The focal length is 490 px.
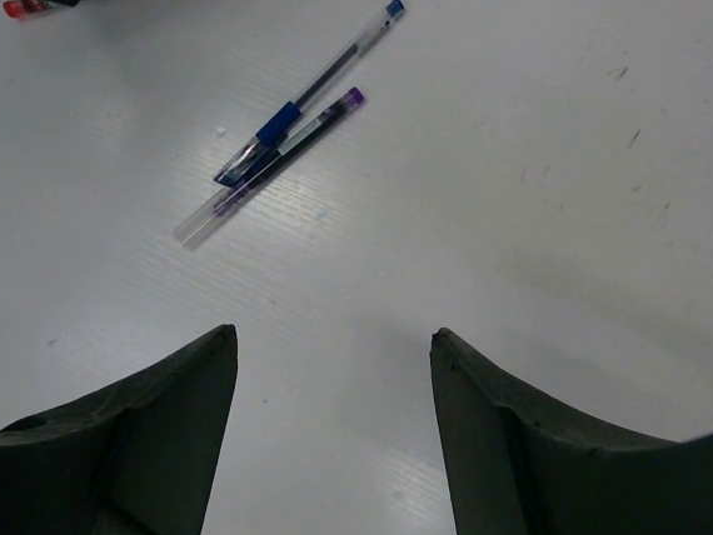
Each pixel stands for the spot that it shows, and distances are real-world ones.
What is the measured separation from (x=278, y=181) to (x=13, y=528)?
25.5 cm

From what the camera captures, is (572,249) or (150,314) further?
(150,314)

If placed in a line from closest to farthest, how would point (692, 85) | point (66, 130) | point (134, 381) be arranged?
point (134, 381)
point (692, 85)
point (66, 130)

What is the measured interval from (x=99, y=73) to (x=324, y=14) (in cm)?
14.5

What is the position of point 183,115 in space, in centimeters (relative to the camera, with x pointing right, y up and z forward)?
(-10.6, 9.3, 30.0)

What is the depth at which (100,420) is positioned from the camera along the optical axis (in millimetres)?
76

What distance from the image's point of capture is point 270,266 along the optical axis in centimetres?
30.0

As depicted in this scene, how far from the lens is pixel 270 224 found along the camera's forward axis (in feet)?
0.979

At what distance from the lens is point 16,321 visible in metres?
0.316

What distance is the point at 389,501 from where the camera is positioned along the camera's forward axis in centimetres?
30.1

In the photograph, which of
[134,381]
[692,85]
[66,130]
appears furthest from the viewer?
[66,130]

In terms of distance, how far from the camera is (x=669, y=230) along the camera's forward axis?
0.280 m

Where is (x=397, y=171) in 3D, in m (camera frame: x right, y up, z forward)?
(0.024, 0.056, 0.291)

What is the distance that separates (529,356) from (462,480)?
0.200m

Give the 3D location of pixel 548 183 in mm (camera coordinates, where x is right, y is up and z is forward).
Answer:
(111, 49, 284)

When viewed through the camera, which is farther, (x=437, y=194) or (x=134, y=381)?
(x=437, y=194)

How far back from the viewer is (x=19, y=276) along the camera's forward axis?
31.4cm

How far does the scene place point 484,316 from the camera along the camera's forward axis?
29.1 cm

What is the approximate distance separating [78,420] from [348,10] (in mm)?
277

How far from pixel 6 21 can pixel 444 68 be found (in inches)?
10.84

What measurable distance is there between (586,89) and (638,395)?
18.0cm

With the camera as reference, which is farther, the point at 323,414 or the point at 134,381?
the point at 323,414

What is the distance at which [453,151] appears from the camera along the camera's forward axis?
0.288 m
